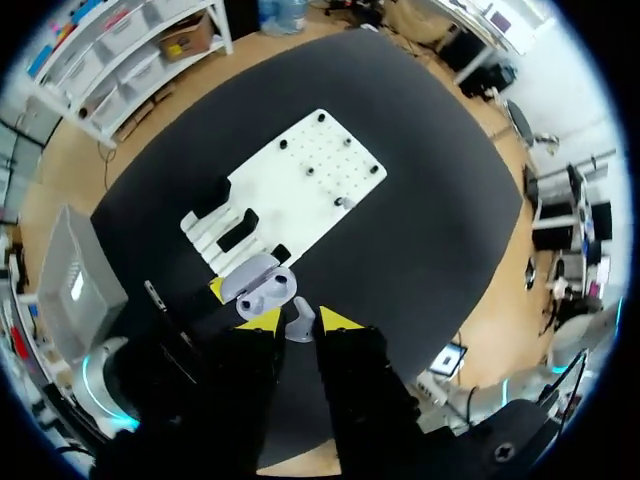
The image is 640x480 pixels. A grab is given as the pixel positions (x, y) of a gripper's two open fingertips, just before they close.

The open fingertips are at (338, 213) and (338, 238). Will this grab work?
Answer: No

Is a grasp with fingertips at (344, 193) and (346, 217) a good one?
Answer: Yes

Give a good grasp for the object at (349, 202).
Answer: [[325, 211], [359, 197]]

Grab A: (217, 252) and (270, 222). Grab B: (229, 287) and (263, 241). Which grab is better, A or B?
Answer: A

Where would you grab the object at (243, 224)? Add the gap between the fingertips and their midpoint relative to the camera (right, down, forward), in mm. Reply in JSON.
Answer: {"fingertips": [[231, 221], [251, 244]], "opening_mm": 42, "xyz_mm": [-90, 0, 277]}

